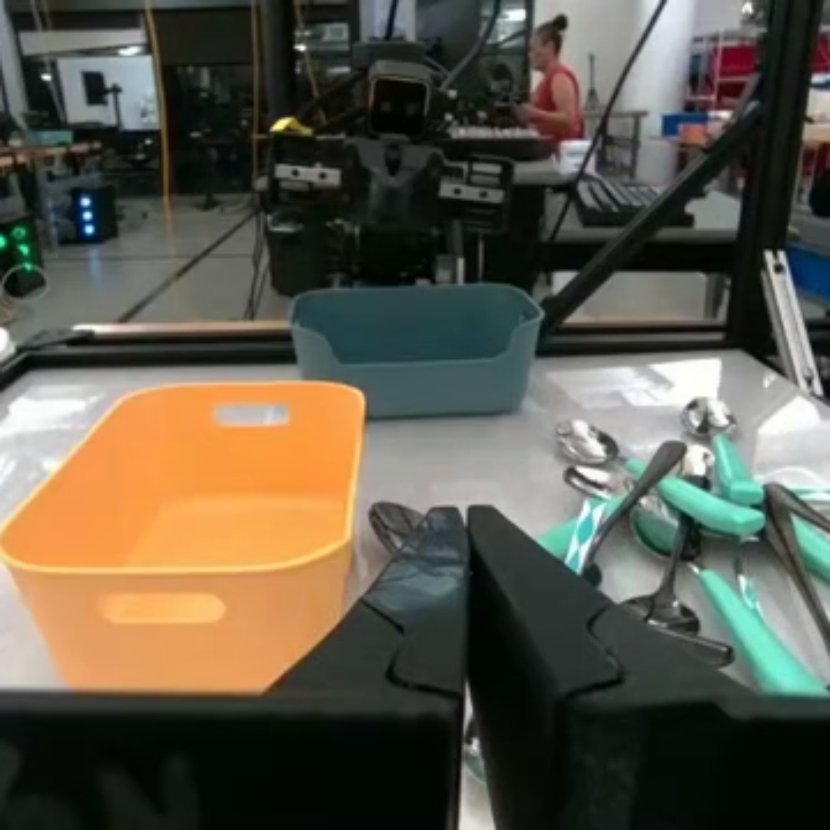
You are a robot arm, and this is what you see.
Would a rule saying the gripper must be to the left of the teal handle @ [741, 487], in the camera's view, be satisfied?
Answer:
Yes.
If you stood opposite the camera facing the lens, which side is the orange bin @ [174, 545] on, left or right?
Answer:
Right.
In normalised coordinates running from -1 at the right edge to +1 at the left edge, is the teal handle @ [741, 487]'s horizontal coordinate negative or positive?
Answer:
Negative.
